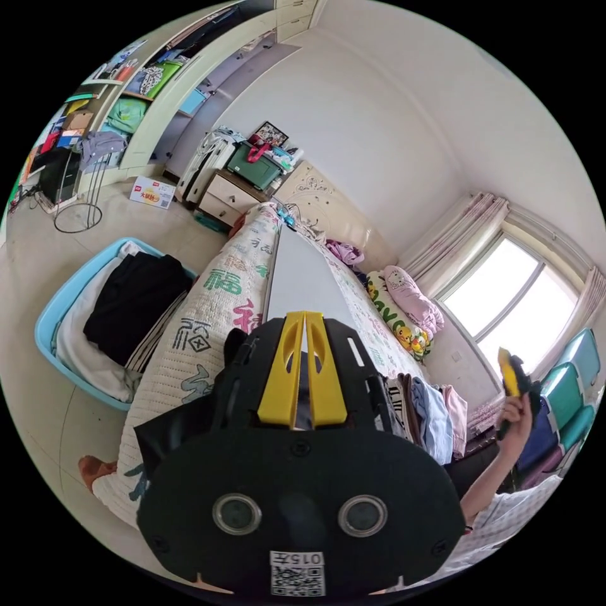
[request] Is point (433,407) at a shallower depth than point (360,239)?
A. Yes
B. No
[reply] A
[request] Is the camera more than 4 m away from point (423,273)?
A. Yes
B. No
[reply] B
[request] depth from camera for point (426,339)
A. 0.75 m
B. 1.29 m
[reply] B
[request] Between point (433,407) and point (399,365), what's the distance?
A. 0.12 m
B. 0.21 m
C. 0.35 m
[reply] C
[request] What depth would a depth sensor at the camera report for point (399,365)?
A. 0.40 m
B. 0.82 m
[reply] B
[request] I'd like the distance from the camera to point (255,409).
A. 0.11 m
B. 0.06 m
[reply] B
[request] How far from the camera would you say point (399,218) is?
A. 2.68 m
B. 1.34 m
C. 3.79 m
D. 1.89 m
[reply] D
